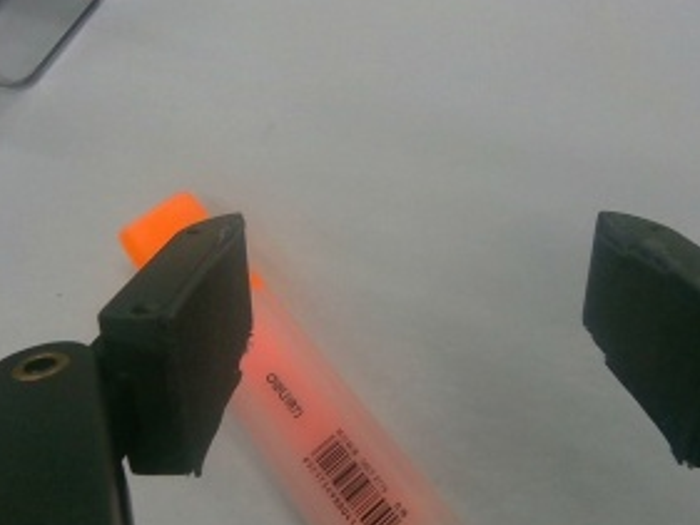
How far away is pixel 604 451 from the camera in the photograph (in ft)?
0.406

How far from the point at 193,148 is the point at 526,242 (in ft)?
0.367

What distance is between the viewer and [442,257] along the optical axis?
15.3 centimetres

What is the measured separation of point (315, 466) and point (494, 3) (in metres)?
0.177

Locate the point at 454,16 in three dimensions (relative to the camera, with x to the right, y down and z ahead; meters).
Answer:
(0.040, -0.093, 0.201)

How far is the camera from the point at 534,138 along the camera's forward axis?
0.169m

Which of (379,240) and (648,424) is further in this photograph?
(379,240)

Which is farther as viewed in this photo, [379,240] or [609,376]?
[379,240]

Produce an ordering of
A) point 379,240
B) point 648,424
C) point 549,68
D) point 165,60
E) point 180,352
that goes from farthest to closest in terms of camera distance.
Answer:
point 165,60, point 549,68, point 379,240, point 648,424, point 180,352

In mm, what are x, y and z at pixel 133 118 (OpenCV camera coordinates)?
(-75, -51, 192)

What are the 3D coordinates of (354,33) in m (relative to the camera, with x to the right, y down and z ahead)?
(0.002, -0.086, 0.202)

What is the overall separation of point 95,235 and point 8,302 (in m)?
0.030

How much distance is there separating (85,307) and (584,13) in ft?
0.644

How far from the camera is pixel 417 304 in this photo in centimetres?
14.7

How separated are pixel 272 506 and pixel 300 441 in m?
0.021

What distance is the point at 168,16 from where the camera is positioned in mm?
218

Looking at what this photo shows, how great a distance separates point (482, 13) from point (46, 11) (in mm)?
175

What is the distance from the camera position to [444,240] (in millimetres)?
155

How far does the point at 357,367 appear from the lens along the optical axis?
141 millimetres

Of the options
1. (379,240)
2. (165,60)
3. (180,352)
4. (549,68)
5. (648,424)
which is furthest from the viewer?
(165,60)

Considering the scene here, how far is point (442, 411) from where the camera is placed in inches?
5.23

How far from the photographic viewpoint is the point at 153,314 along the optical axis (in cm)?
6.7

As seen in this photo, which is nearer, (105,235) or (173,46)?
(105,235)
